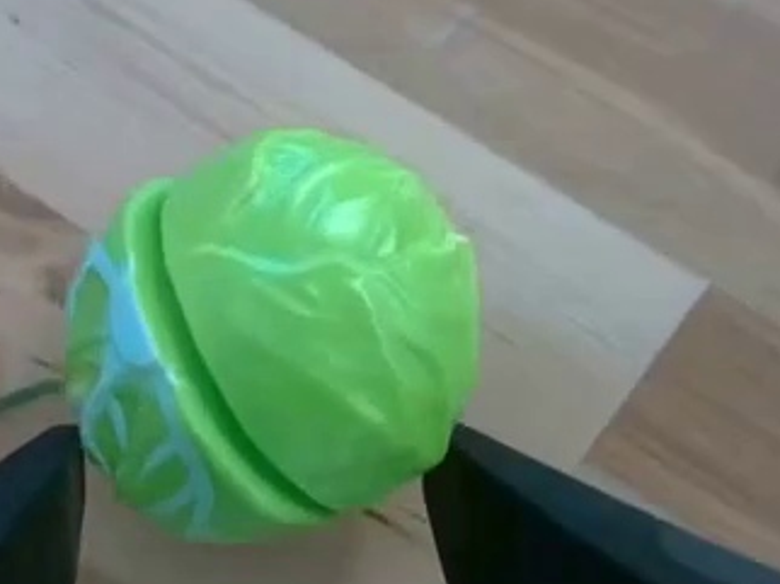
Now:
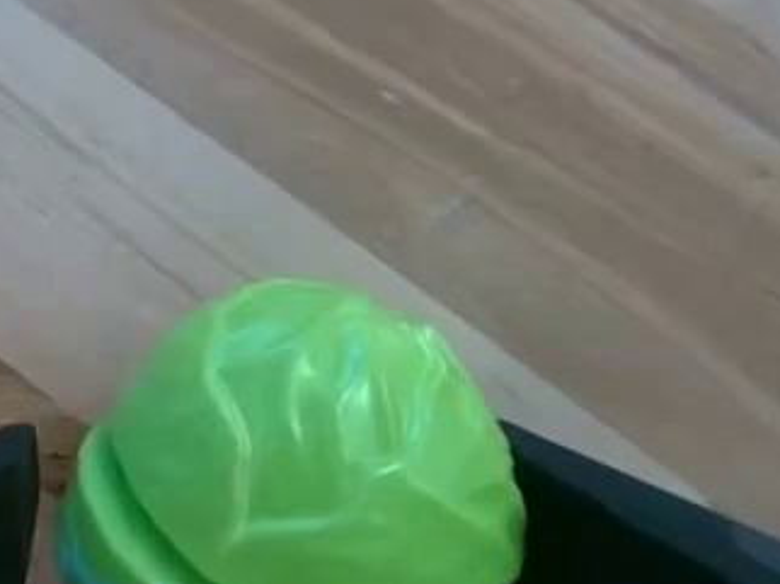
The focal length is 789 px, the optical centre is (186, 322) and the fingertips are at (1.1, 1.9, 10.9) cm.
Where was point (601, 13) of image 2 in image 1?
out of view
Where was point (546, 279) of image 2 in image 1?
[539, 90]
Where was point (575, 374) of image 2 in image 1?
[570, 174]
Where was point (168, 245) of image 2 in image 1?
[191, 89]
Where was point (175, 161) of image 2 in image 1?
[195, 14]
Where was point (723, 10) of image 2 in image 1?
out of view
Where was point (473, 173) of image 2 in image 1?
out of view
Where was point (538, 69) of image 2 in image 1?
out of view
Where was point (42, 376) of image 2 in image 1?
[85, 219]
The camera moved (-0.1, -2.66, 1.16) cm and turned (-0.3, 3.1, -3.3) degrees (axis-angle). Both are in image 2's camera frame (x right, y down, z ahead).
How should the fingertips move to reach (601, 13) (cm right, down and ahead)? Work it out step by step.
Same point in image 1: out of view, so can't triangulate
Estimated depth ≈ 10.7 cm
Right of the camera = (x - centre x) * depth / focal length = (601 - 186) * 10.7 / 789 = 5.6 cm
Down from the camera = (y - centre y) * depth / focal length = (13 - 322) * 10.7 / 789 = -4.2 cm
From the fingertips = (right, down, depth) - fingertips = (5.6, -4.2, 10.7) - (1.1, 1.9, 10.9) = (4.5, -6.1, -0.2) cm
If I closed now, would that point be between the fingertips? no
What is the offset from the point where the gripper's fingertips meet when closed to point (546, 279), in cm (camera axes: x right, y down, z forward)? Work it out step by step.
Same point in image 1: (539, 90)
Lens distortion: small
With the camera's turn undone = (539, 90) rotated by (0.3, -3.1, 3.3) degrees = (502, 110)
Parallax in y = 110 - 279 = -169 px
Pixels from centre = 110 - 322 = -212 px
Depth = (focal length * move down - pixels from centre * move ahead) / parallax = (789 * (-2.66) - (-212) * 1.16) / (-169) = (-2098.74 - (-245.92)) / (-169) = -1852.82 / (-169) = 11.0 cm
Right of the camera = (x - centre x) * depth / focal length = (546 - 186) * 11.0 / 789 = 5.0 cm
Down from the camera = (y - centre y) * depth / focal length = (279 - 322) * 11.0 / 789 = -0.6 cm
From the fingertips = (right, down, depth) - fingertips = (5.0, -0.6, 11.0) - (1.1, 1.9, 10.9) = (3.9, -2.5, 0.1) cm
If I closed now, would that point be between the fingertips? no
